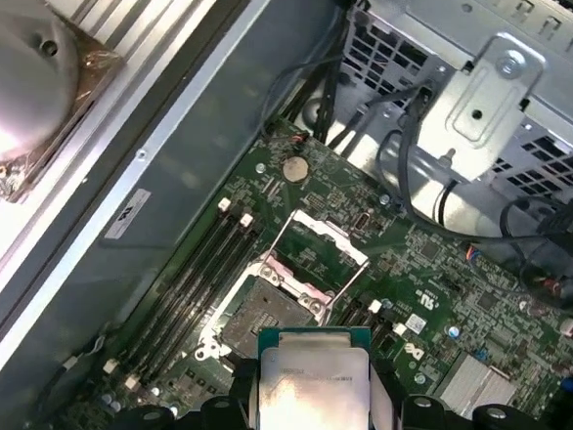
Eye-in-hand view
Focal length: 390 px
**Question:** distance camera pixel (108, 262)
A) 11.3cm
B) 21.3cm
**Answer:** B

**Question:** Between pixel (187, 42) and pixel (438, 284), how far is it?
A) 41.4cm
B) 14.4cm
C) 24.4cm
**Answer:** C

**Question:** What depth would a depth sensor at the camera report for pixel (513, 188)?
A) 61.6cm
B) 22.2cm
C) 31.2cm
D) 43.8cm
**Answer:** C

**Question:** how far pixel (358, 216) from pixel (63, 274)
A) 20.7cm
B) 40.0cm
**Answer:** A

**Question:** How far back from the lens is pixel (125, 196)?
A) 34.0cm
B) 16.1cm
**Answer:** B

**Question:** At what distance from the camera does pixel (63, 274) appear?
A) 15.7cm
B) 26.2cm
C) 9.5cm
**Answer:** A

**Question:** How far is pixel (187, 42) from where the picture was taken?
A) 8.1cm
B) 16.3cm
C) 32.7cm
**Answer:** B

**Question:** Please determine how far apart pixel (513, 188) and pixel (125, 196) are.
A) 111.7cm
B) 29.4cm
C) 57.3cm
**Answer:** B

